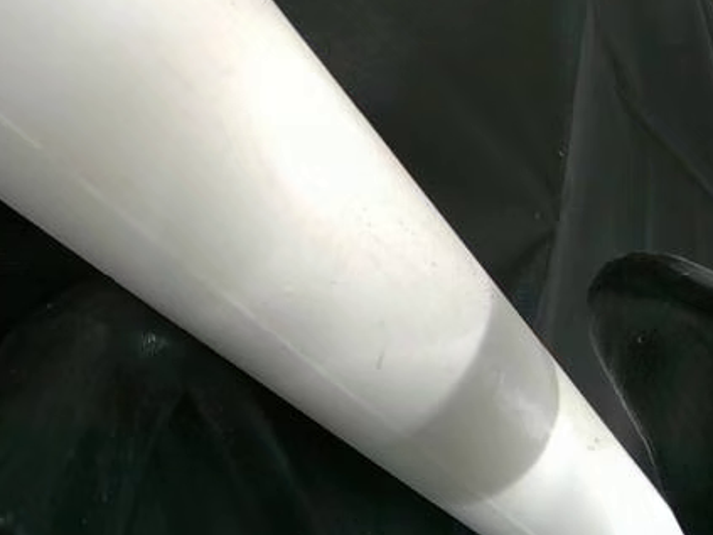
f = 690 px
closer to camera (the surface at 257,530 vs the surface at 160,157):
surface at 160,157
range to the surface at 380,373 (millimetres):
92
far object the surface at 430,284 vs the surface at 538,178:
surface at 538,178
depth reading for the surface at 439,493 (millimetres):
113
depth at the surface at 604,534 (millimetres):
130
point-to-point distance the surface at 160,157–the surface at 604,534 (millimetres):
108
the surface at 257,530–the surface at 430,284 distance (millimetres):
46
